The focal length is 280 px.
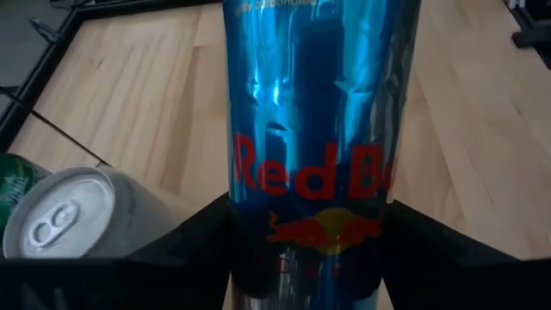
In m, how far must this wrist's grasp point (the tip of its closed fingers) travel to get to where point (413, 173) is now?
0.23

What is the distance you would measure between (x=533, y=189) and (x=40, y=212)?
1.294ft

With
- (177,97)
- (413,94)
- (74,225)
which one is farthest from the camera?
(177,97)

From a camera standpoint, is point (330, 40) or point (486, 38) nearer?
point (330, 40)

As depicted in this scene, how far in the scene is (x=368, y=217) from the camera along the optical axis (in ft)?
0.25

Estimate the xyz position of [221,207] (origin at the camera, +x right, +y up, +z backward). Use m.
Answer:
(-0.018, -0.016, -0.089)

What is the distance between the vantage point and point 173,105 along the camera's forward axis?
1.312ft

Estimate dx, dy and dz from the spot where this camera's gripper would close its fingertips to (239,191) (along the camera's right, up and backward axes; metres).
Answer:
(-0.021, 0.009, 0.029)

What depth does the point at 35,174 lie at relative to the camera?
17.8 centimetres

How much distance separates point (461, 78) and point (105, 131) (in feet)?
1.59

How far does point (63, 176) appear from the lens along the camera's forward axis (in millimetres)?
155

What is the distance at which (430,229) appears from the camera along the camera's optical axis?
7.3cm

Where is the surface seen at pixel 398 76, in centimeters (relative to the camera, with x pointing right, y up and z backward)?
(3.1, 2.1, -7.0)

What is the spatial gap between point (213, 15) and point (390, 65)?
0.51 metres

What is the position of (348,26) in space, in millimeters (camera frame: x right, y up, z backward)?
(16, 30, -63)

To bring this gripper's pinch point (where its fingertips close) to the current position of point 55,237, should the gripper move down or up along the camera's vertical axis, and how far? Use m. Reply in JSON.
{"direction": "down", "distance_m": 0.020}

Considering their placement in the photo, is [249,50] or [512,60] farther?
[512,60]

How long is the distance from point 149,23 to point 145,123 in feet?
0.81

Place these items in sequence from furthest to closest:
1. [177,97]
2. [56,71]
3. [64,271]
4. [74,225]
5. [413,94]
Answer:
[56,71]
[177,97]
[413,94]
[74,225]
[64,271]

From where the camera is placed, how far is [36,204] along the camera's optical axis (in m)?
0.15

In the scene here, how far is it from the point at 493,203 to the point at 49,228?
0.35 m

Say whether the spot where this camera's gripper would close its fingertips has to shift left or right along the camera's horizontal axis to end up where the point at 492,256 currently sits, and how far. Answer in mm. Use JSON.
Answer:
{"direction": "right", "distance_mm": 37}

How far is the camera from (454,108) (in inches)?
12.91

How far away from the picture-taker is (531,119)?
306 millimetres

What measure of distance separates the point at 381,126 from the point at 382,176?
14 mm

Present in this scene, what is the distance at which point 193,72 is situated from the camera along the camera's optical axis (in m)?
0.43
